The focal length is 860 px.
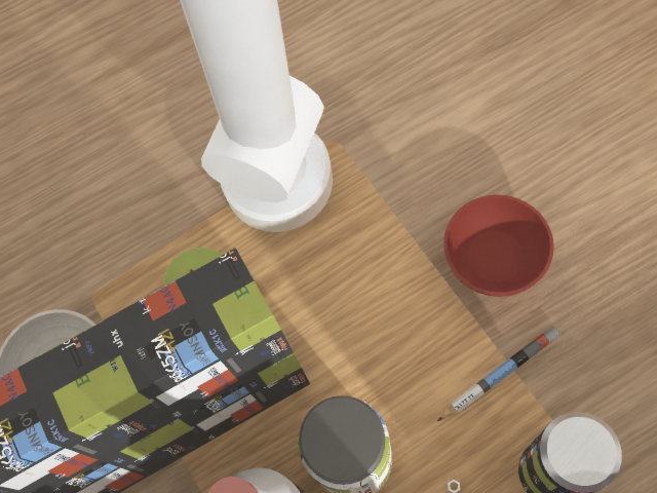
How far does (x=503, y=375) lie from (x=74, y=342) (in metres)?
0.358

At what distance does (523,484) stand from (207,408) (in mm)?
258

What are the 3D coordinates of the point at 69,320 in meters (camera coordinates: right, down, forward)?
(-0.232, 0.067, 0.765)

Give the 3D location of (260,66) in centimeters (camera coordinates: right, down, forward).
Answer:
(-4.6, -12.0, 57.3)

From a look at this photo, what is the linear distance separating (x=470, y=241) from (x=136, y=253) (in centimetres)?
30.9

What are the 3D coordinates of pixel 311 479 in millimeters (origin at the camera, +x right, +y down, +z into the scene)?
(-14, 193, 715)

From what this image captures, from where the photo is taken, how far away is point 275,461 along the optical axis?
0.723m

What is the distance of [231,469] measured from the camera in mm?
724

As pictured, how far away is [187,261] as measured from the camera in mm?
732

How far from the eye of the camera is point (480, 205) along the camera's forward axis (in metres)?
0.761

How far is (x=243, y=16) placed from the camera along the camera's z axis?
1.697 ft

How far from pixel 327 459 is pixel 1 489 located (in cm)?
21.7

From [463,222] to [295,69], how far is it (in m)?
0.237

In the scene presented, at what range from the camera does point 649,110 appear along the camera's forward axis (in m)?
0.807

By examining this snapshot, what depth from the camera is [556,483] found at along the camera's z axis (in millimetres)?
576

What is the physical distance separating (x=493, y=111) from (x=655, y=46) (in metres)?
0.168

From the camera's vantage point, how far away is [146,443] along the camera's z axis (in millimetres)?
639

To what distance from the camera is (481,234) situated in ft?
2.540
